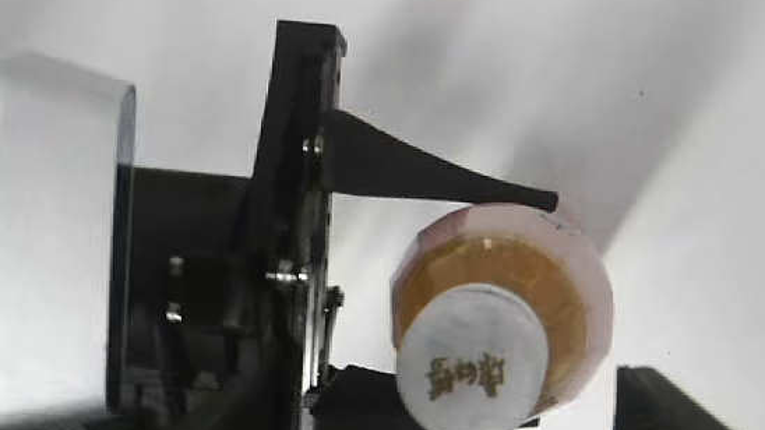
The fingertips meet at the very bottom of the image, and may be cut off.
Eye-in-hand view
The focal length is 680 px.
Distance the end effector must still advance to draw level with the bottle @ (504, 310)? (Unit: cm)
1.7 cm
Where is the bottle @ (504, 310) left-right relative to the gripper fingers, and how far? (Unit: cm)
1.2 cm to the right
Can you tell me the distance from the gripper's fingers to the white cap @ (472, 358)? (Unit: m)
0.013 m
